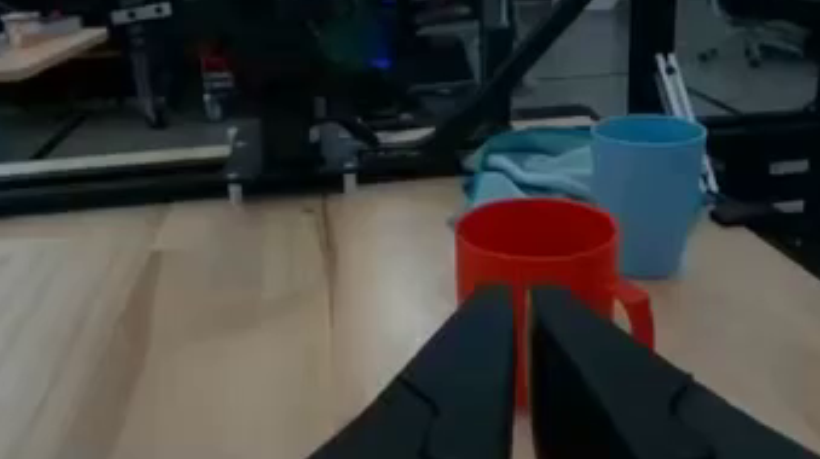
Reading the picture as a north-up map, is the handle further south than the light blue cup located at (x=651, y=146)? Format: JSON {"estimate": "yes"}
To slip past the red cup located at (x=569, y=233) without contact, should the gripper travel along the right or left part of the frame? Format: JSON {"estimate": "left"}
